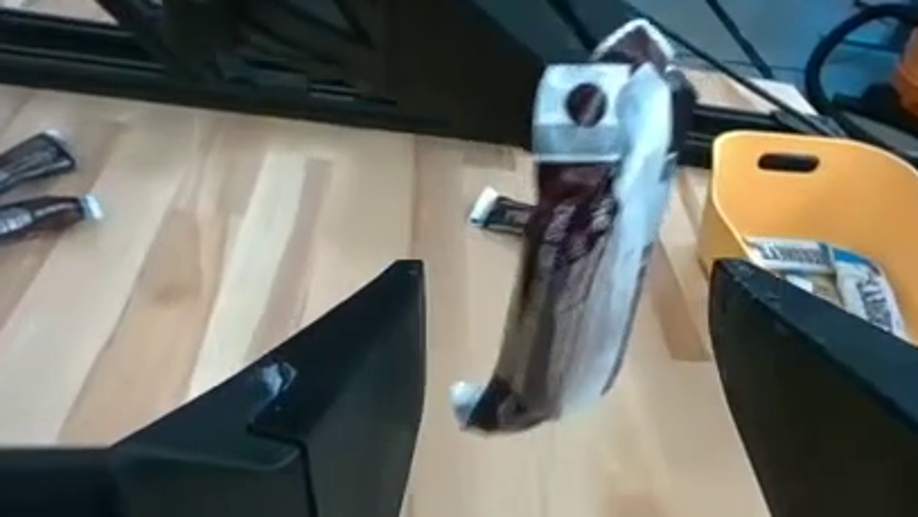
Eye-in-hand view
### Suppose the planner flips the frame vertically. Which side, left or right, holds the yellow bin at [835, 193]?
right

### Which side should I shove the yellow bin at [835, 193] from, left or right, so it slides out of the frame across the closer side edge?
left

